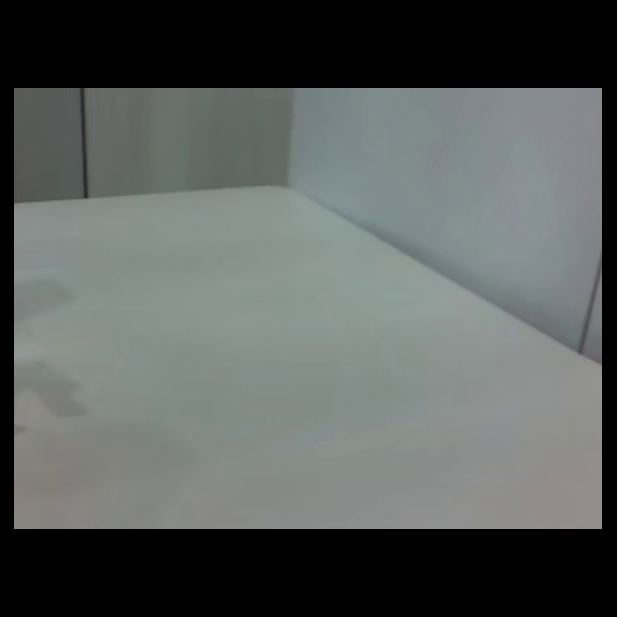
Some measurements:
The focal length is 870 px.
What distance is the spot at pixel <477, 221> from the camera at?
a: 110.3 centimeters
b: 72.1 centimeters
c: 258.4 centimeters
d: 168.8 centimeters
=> b
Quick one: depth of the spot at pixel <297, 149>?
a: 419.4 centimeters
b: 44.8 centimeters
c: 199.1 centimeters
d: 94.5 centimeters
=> d
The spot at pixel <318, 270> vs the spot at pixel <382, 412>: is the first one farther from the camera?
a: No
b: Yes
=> b
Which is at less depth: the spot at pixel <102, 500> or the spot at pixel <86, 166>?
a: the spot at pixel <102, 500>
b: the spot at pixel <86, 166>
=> a
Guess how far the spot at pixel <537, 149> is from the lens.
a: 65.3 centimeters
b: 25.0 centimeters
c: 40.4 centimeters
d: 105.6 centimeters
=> a
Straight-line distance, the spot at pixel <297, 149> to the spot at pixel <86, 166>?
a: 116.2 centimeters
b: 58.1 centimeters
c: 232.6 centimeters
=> a
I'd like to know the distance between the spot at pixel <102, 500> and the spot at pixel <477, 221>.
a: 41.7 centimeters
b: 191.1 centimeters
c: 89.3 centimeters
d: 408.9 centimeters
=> a
